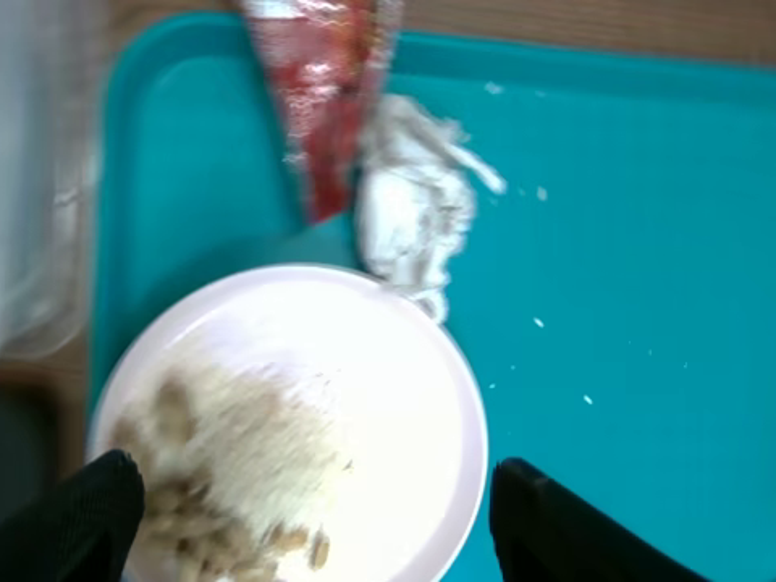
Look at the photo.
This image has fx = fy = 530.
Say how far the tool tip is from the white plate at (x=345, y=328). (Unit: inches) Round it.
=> Roughly 6 in
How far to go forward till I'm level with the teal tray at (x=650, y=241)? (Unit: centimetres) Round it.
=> Roughly 20 cm
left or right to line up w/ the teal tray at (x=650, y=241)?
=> Right
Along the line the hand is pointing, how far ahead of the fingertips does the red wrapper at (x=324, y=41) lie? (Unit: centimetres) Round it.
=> Roughly 18 cm
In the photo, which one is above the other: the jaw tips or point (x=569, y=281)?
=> Point (x=569, y=281)
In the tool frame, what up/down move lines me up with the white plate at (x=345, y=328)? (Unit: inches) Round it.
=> 2 in down
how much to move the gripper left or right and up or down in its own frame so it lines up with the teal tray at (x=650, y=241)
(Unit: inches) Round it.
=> 7 in right and 1 in down
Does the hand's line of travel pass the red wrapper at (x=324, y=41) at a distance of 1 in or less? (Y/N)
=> N
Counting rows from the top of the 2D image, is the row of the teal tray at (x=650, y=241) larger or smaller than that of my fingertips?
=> Smaller
